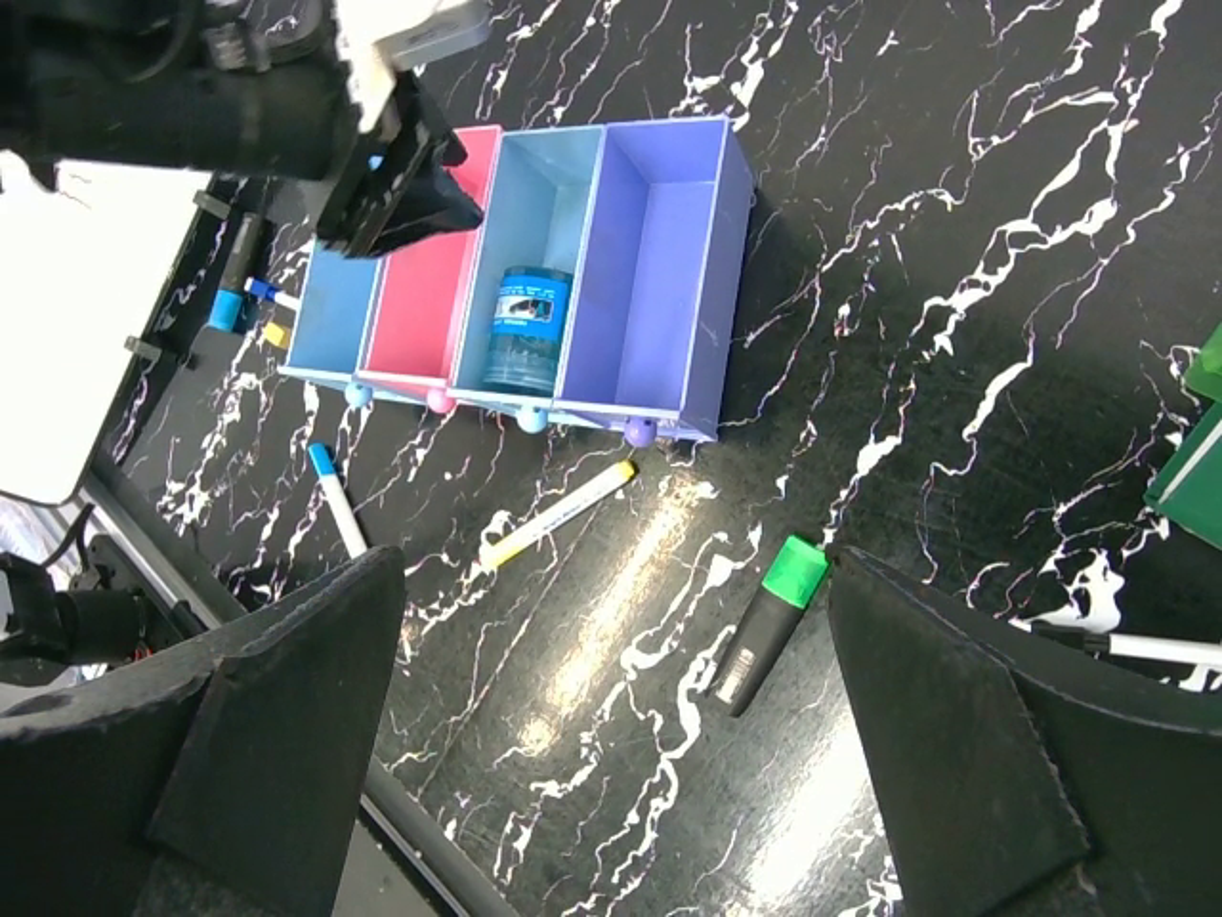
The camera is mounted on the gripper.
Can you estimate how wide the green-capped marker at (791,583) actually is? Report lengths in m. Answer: 0.027 m
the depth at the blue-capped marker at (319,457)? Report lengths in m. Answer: 0.582 m
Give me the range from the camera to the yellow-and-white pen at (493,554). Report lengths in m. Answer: 0.507 m
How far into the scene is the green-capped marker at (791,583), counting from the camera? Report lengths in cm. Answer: 40.5 cm
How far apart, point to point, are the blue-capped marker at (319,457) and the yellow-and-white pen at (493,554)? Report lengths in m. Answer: 0.179 m
